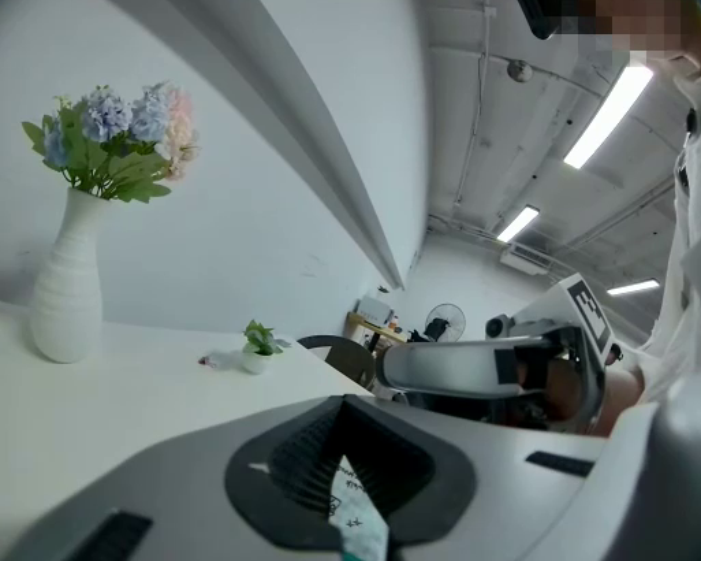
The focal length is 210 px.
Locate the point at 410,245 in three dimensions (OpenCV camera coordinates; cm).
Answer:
(96.4, -56.6, 327.4)

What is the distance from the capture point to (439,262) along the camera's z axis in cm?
488.3

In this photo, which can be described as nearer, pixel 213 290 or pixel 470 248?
pixel 213 290

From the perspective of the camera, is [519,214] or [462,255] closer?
[519,214]

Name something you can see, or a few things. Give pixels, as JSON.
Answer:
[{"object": "pouch", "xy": [361, 530]}]

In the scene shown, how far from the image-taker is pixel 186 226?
18.20 inches

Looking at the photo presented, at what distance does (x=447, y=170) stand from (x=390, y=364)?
11.504ft

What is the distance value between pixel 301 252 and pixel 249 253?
32.5 centimetres

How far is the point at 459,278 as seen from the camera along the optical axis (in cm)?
465.8

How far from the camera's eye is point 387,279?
10.724ft

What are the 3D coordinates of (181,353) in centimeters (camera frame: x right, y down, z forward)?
(-28.6, 11.9, 27.4)

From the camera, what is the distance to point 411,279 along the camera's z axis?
4.97 meters

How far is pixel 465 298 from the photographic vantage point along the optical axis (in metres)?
4.52

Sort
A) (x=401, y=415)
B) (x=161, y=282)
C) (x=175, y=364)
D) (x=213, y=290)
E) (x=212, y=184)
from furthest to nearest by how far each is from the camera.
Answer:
1. (x=213, y=290)
2. (x=212, y=184)
3. (x=161, y=282)
4. (x=175, y=364)
5. (x=401, y=415)

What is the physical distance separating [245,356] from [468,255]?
5408 mm

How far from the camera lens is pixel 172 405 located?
17.1 centimetres

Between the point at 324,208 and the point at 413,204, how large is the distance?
5.378 ft

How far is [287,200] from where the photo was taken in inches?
31.26
